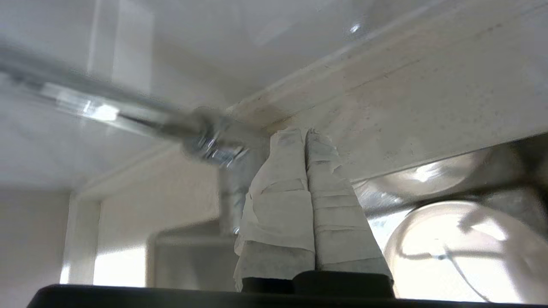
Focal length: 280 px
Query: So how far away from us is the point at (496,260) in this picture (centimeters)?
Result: 33.4cm
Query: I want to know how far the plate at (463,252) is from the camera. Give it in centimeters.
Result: 35.7cm
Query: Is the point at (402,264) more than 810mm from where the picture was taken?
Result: no
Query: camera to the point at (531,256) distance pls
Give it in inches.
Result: 12.4in
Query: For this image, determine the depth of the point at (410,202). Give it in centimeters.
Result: 40.3cm
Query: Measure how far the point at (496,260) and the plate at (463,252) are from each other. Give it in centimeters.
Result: 3.4cm
